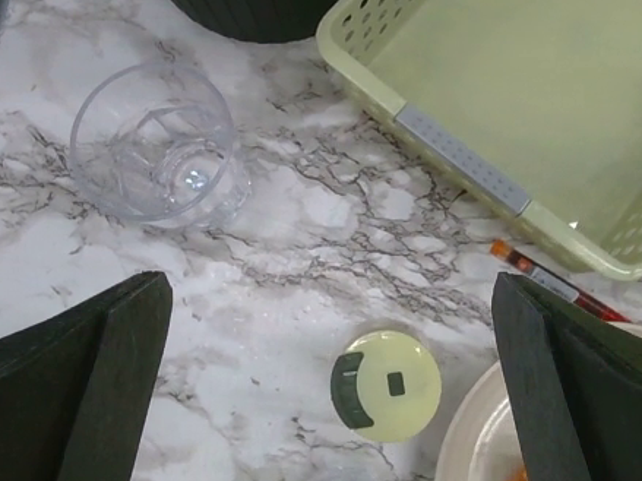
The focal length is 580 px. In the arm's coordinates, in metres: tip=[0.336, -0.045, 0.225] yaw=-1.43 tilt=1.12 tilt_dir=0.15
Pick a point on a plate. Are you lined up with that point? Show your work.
Plate: at (478, 456)
Where the gripper would land, going straight down: (350, 328)
Offset right in the picture: about 0.075 m
Offset up in the picture: about -0.074 m
Picture right, in the arm's axes = (cos(yaw), sin(yaw)) = (cos(-1.43), sin(-1.43)) = (0.140, -0.990)
Picture up, in the arm's axes = (-sin(yaw), cos(yaw)) = (0.990, 0.140)
Move = offset right * picture right + offset up * picture up = 0.075 * (0.140, -0.990) + (-0.074) * (0.990, 0.140) = (-0.063, -0.085) m
New position = tip + move = (0.336, -0.045) + (-0.063, -0.085) = (0.273, -0.130) m
Distance to move = sqrt((-0.063)^2 + (-0.085)^2) = 0.106 m
Lined up (within 0.02 m)? 0.106 >= 0.02, so no
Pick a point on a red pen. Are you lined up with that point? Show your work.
Red pen: at (502, 250)
Where the gripper would land, going straight down: (350, 328)
Offset right in the picture: about 0.094 m
Offset up in the picture: about 0.047 m
Picture right, in the arm's axes = (cos(yaw), sin(yaw)) = (cos(-1.43), sin(-1.43)) = (0.140, -0.990)
Picture up, in the arm's axes = (-sin(yaw), cos(yaw)) = (0.990, 0.140)
Move = offset right * picture right + offset up * picture up = 0.094 * (0.140, -0.990) + 0.047 * (0.990, 0.140) = (0.060, -0.086) m
New position = tip + move = (0.336, -0.045) + (0.060, -0.086) = (0.396, -0.131) m
Distance to move = sqrt(0.060^2 + (-0.086)^2) = 0.105 m
Lined up (within 0.02 m)? 0.105 >= 0.02, so no
